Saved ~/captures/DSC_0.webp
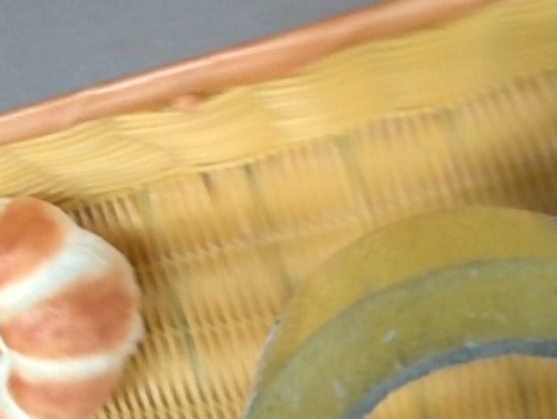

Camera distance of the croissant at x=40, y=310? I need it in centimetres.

26.2 centimetres.

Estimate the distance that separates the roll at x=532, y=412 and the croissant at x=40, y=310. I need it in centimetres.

20.6 centimetres.

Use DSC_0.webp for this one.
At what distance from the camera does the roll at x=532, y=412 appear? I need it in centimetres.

29.5 centimetres.

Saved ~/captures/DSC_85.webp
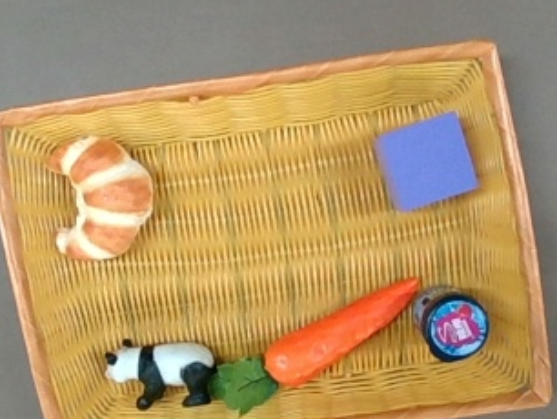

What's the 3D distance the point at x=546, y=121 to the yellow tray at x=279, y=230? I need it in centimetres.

24.3 centimetres.

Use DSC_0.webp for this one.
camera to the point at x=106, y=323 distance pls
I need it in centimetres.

26.8 centimetres.

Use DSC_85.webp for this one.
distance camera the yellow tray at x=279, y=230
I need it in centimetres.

59.7 centimetres.

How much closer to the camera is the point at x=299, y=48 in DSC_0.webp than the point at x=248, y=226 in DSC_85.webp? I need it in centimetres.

36.9 centimetres.

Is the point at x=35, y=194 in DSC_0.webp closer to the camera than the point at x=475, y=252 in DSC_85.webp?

Yes.

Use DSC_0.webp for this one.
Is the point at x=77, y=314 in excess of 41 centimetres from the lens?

No.

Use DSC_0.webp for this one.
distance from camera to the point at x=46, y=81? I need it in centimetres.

30.3 centimetres.

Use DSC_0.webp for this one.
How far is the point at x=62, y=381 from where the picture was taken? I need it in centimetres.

27.0 centimetres.

